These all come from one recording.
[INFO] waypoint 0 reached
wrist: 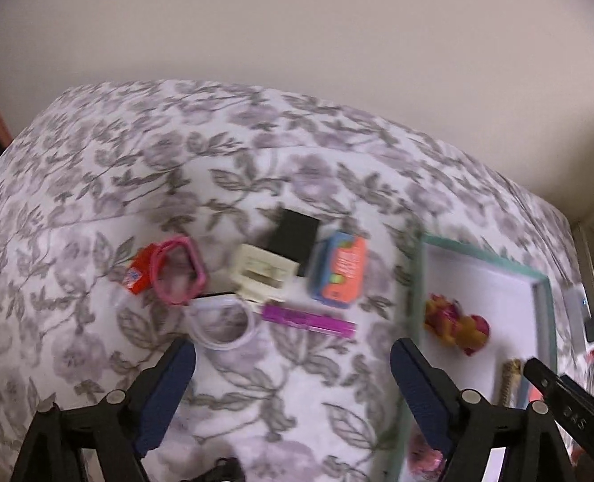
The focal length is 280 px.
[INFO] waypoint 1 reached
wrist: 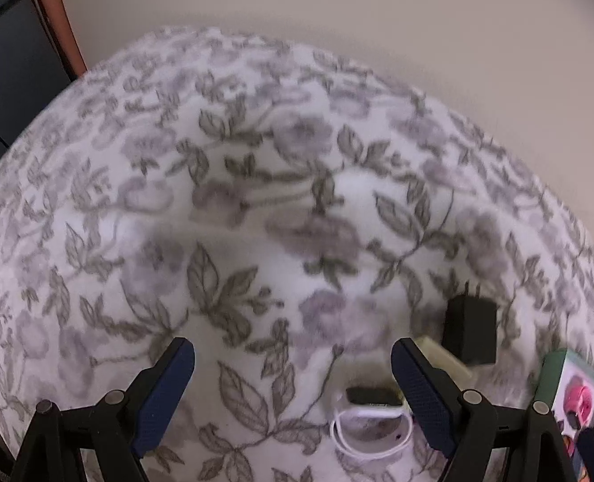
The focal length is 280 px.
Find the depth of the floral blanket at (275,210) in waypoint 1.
Roughly 8.9 inches.

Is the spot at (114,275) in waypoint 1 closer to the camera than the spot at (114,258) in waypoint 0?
Yes.

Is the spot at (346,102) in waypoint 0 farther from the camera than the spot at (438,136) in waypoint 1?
Yes.

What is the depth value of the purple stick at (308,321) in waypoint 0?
Roughly 8.8 inches.

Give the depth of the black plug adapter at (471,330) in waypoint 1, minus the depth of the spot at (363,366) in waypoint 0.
-2.3 inches.

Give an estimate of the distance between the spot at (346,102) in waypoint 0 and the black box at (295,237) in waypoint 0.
Roughly 12.0 inches.

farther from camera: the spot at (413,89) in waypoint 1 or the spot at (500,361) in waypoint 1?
The spot at (413,89) in waypoint 1.

